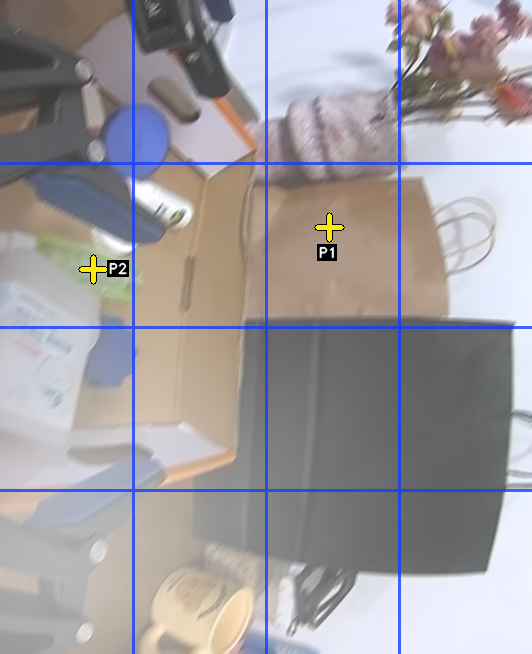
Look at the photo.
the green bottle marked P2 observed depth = 178mm
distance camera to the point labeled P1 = 373mm
